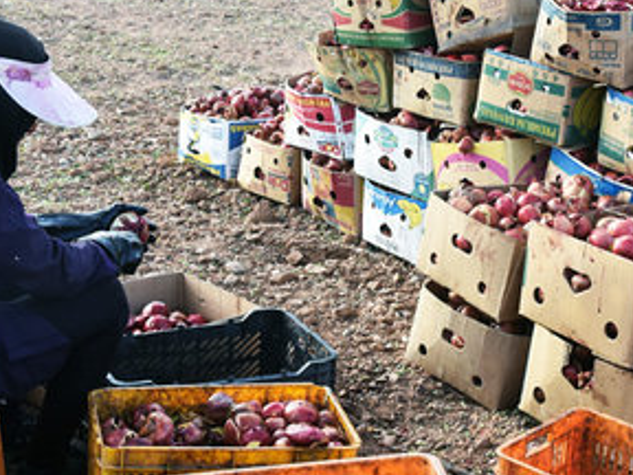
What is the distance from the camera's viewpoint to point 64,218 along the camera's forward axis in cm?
487

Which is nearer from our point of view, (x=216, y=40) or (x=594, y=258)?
(x=594, y=258)

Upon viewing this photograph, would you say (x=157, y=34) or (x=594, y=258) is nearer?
(x=594, y=258)

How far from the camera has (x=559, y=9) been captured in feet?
18.6

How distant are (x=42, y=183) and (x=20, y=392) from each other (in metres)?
4.06

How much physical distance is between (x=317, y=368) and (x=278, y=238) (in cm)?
274

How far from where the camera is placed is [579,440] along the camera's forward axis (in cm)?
414

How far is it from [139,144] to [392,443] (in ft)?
15.0

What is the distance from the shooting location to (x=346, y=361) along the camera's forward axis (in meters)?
5.85

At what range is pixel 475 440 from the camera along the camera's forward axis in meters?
5.08

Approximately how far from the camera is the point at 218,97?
28.6 feet

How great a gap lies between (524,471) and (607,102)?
2.56 meters

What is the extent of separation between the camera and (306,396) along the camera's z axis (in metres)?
4.42

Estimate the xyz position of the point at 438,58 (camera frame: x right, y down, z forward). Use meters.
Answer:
(0.70, -1.02, 6.51)

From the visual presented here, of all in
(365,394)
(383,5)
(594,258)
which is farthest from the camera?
(383,5)

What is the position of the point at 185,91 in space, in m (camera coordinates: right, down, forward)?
(-1.15, -1.30, 10.37)

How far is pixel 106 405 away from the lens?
444cm

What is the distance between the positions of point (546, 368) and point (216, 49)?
7.51 m

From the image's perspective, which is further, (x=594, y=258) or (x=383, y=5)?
(x=383, y=5)

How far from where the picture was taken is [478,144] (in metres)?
6.36

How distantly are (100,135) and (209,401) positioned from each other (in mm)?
5143

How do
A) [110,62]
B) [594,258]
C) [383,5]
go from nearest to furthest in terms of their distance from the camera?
[594,258]
[383,5]
[110,62]

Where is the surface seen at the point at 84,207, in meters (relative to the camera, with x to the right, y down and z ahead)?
(-1.52, -0.20, 7.74)
